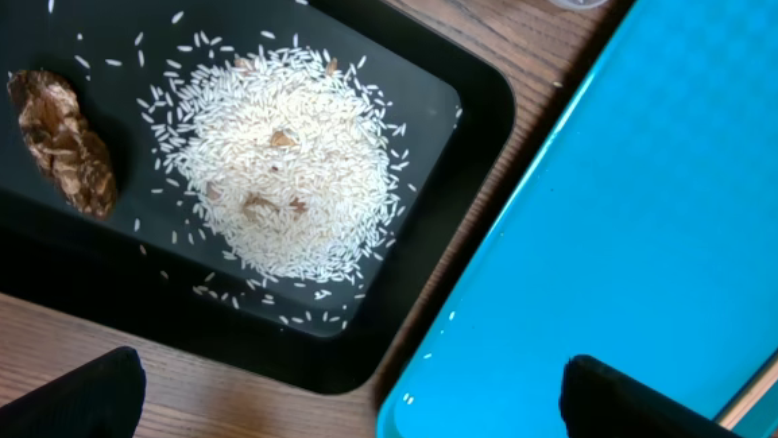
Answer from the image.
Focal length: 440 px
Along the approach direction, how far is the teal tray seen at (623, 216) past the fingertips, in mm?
Roughly 175 mm.
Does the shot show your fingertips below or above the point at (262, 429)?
In the shot, the fingertips are above the point at (262, 429).
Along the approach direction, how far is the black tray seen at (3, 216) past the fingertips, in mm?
Roughly 124 mm.
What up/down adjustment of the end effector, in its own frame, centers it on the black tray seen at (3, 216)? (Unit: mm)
The gripper should go 23 mm down.
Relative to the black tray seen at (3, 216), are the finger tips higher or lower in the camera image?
The finger tips are lower in the camera image.
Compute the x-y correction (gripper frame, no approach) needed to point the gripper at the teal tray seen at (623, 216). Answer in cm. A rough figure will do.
You'd move 17 cm right and 5 cm down.
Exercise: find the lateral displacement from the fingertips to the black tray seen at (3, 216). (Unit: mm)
About 176 mm left, I think.
